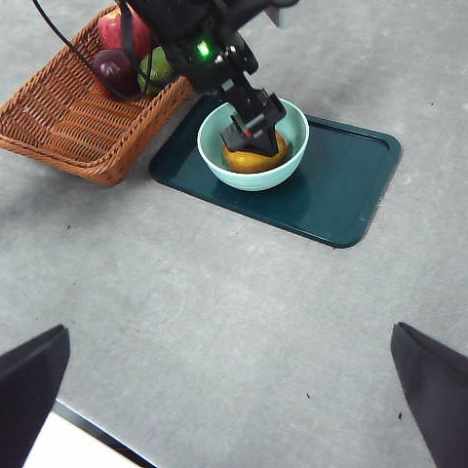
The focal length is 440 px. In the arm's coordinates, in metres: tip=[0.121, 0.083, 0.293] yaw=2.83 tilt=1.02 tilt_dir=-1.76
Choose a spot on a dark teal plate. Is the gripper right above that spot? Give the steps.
Dark teal plate: at (340, 190)
Spot straight below the gripper: below the picture
Gap right in the picture ≈ 0.073 m
Gap up in the picture ≈ 0.277 m
Picture right, in the arm's axes = (cos(yaw), sin(yaw)) = (cos(2.83), sin(2.83)) = (-0.952, 0.307)
Picture up, in the arm's axes = (-sin(yaw), cos(yaw)) = (-0.307, -0.952)
Move = gap right * picture right + gap up * picture up = 0.073 * (-0.952, 0.307) + 0.277 * (-0.307, -0.952) = (-0.155, -0.241) m
Target = tip + move = (0.121, 0.083) + (-0.155, -0.241) = (-0.034, -0.158) m
Length of the move = sqrt((-0.155)^2 + (-0.241)^2) = 0.287 m
Lined up (within 0.02 m)? 0.287 >= 0.02, so no
